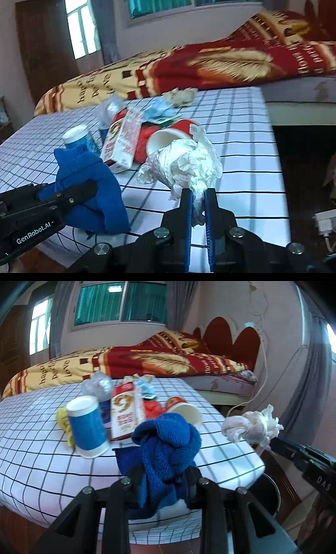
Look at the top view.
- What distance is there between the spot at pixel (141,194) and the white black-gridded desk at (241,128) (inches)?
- Around 9 in.
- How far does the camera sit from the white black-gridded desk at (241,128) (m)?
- Estimated at 0.35 m.
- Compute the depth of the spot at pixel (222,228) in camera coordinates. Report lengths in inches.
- I'd say 3 in.
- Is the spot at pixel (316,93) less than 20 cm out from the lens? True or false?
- false
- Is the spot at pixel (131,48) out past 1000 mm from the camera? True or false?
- true
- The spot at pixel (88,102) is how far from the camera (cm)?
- Close to 82 cm.
